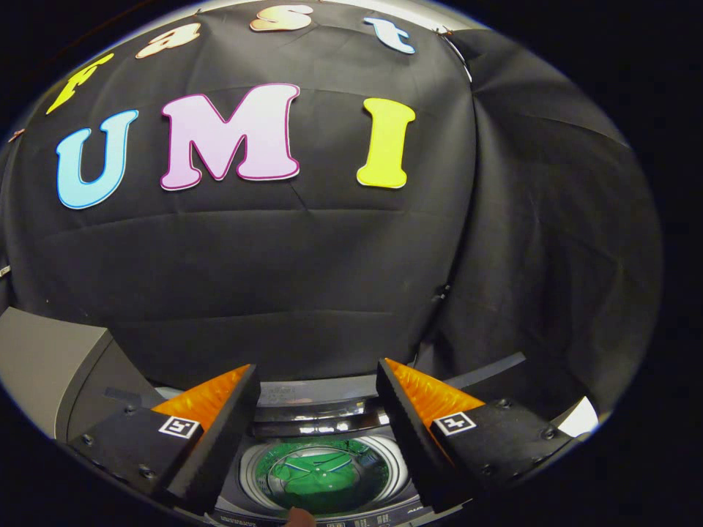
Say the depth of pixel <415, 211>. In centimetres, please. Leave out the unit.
66.5
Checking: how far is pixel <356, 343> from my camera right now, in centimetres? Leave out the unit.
77.7
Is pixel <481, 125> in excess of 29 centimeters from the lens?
yes
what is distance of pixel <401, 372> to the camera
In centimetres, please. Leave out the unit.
13.3
